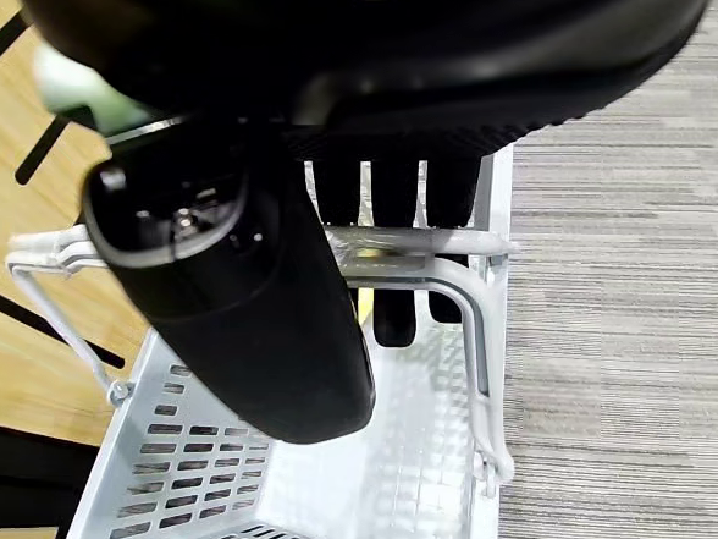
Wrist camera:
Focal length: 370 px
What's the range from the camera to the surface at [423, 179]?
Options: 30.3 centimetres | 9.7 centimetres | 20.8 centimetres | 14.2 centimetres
14.2 centimetres
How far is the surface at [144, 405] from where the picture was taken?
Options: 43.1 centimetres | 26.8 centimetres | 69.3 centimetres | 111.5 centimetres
26.8 centimetres
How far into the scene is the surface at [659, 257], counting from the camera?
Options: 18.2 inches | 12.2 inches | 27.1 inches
27.1 inches
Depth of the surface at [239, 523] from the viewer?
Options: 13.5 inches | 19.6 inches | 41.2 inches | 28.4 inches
13.5 inches
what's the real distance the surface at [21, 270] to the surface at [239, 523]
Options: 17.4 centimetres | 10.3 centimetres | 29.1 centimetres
29.1 centimetres
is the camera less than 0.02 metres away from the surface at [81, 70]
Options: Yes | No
No
